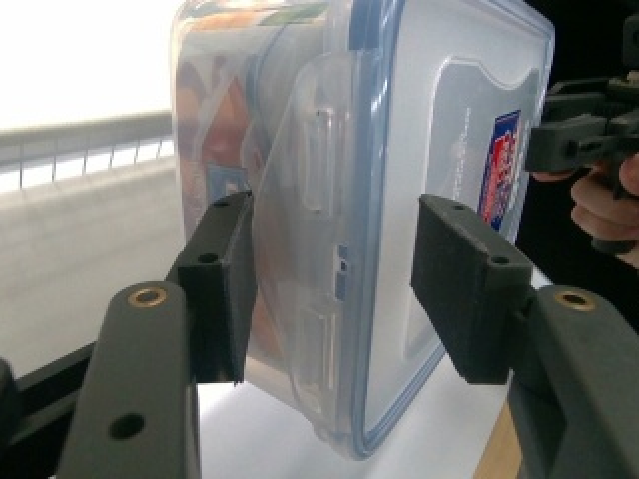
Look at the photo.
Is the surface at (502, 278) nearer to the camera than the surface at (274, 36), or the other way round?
surface at (502, 278)

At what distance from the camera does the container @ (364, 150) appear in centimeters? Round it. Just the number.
10

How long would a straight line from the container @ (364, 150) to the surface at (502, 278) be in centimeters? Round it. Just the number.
4

